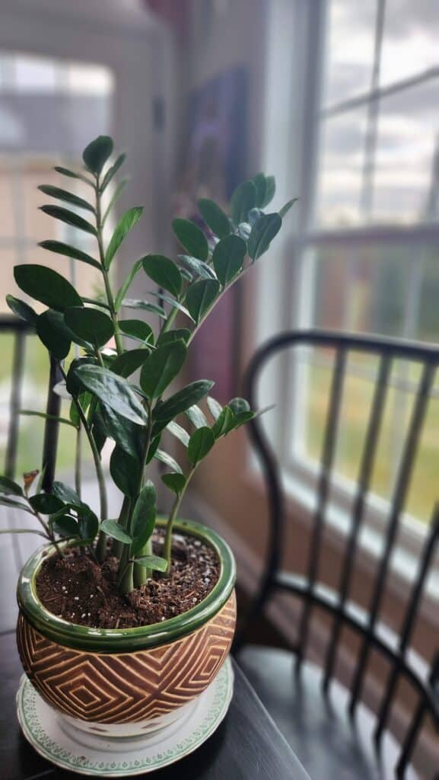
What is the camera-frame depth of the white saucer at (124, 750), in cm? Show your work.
Edges: (16, 714), (232, 696)
Actual size across the line of sight ≈ 17.8 cm
Size in the image = sqrt((232 - 16)^2 + (714 - 696)^2) = 217 px
Focal length ≈ 520 px
Depth = focal length * actual size / size in the image = 520 * 17.8 / 217 = 42.7 cm
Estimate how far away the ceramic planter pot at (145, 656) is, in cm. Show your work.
Edges: (16, 627), (235, 627)
Actual size across the line of sight ≈ 16.0 cm
Size in the image = 235 - 16 = 219 px
Depth = focal length * actual size / size in the image = 520 * 16.0 / 219 = 38.0 cm
